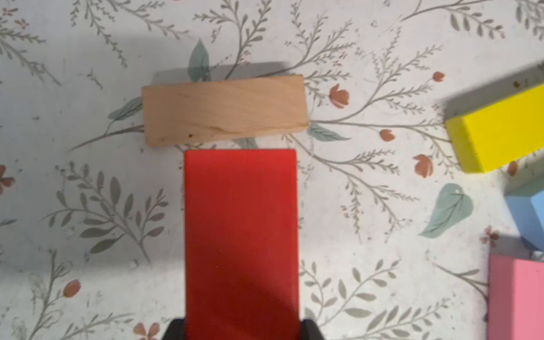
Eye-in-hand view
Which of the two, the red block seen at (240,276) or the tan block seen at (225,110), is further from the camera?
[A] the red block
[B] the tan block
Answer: [B]
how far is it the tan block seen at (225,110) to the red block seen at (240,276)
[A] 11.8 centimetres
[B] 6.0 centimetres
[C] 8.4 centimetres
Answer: [C]
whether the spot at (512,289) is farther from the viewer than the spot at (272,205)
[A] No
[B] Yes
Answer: [B]
